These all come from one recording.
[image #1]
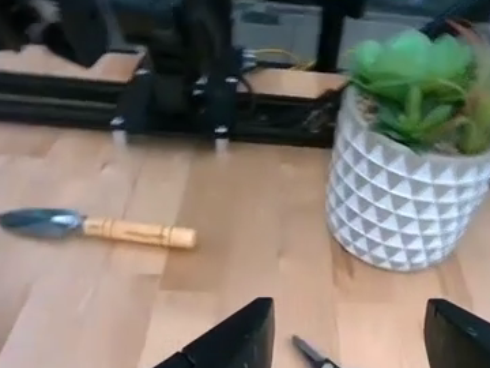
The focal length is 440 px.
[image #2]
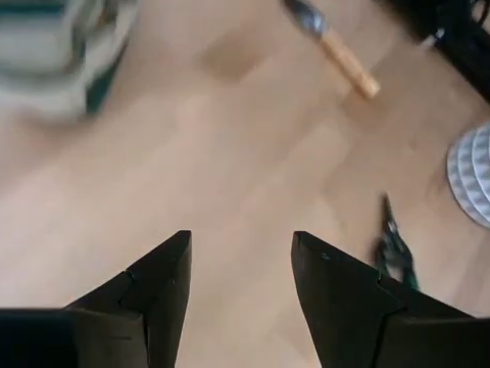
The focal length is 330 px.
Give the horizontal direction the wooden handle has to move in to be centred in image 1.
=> right
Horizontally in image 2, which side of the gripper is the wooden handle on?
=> right
